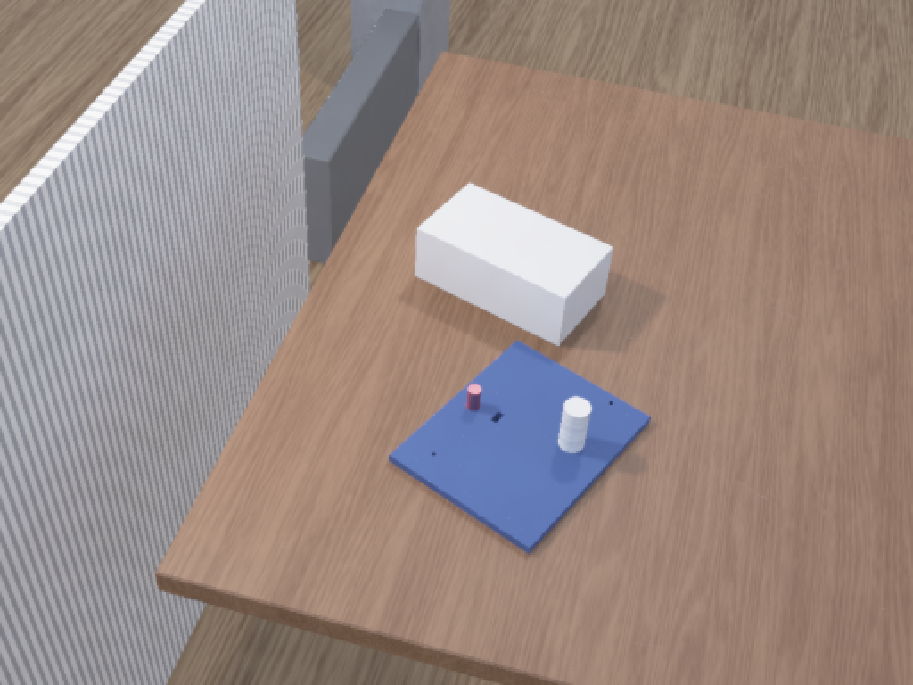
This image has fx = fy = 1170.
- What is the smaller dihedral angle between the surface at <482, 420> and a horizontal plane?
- roughly 1 degree
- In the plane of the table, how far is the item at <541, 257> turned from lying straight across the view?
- roughly 34 degrees
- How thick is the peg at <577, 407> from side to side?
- roughly 2.6cm
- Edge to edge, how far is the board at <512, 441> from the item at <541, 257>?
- roughly 2.7cm
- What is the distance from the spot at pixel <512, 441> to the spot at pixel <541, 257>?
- roughly 22.2cm
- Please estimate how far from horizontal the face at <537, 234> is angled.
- roughly 0 degrees
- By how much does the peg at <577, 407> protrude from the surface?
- roughly 5.3cm
